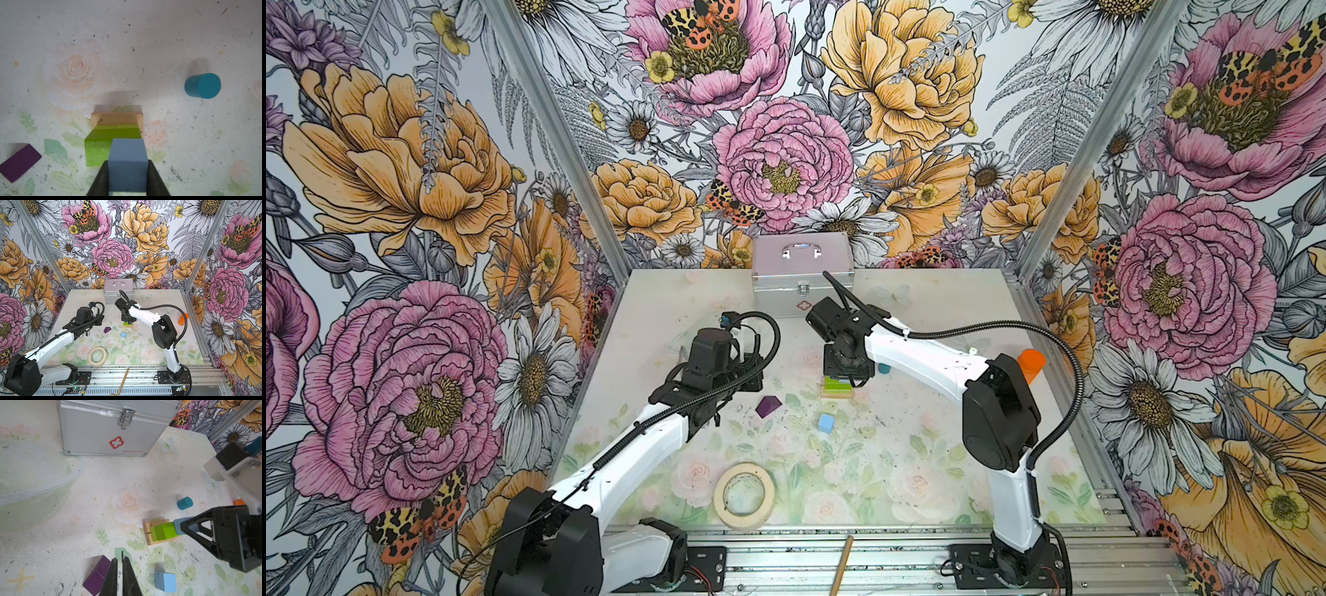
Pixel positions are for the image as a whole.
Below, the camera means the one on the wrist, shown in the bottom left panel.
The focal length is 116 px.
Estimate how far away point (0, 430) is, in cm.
25.7
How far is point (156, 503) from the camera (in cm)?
33.3
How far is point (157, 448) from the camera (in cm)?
43.5
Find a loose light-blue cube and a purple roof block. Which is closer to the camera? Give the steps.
Loose light-blue cube: at (165, 582), depth ≈ 22.8 cm
Purple roof block: at (97, 575), depth ≈ 19.4 cm
Compare the depths: 19.4 < 22.8
Closer to the camera: purple roof block
